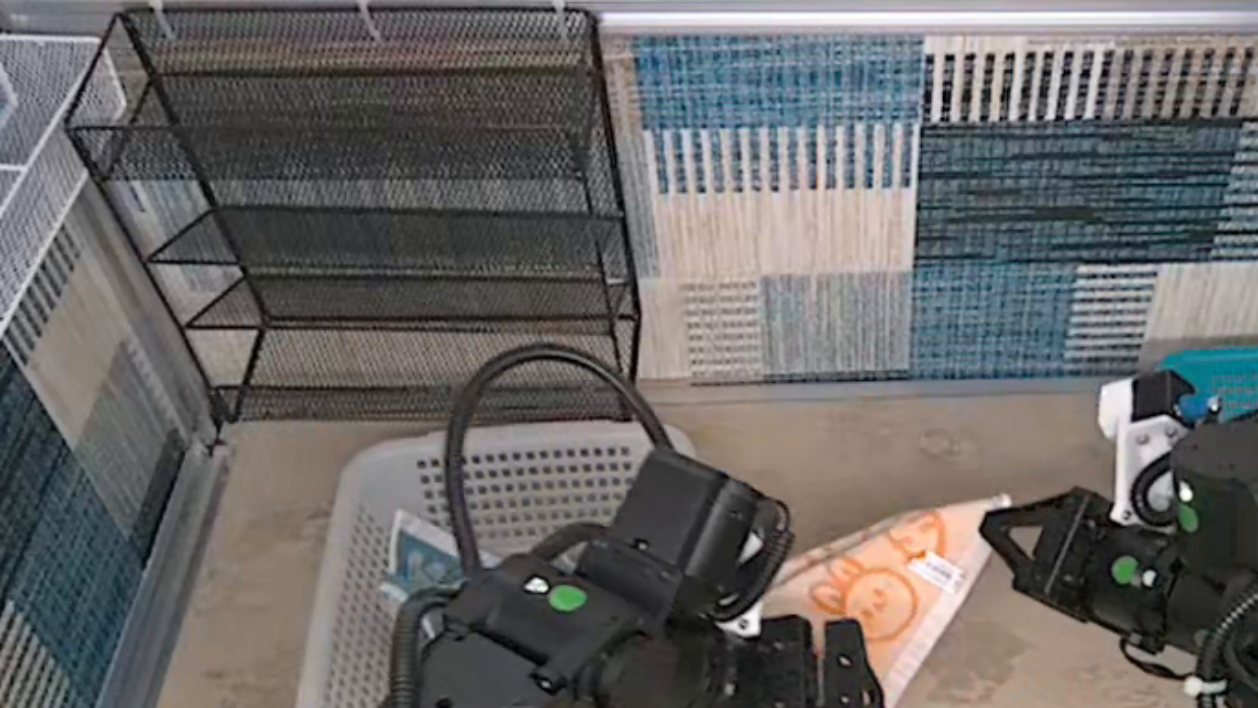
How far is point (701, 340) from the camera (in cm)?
122.3
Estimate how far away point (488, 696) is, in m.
0.542
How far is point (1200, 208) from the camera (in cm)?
114.1
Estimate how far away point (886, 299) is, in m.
1.206
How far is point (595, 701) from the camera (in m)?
0.578
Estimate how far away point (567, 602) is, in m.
0.582
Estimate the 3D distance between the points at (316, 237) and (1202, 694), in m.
0.818
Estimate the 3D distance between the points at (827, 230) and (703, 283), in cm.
11.7
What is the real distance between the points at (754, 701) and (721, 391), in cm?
58.8
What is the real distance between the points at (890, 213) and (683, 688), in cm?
59.0
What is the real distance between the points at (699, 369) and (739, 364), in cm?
3.7
